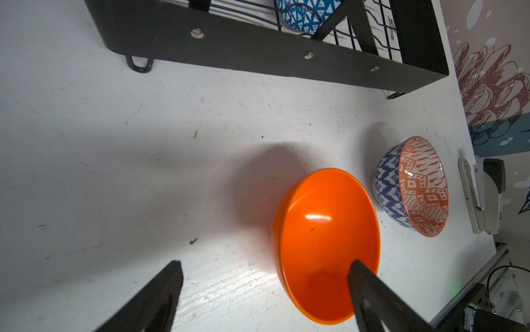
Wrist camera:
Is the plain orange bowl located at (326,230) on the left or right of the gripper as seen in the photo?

right

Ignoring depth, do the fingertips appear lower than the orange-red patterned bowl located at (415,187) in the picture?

yes

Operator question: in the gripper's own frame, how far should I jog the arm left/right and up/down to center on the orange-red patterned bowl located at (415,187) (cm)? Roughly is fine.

right by 23, then down by 7

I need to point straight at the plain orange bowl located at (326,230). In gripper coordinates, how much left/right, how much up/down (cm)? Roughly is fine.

right by 7, then down by 7

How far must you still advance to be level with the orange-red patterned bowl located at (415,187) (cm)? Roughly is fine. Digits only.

17

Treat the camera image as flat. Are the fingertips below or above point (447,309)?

above

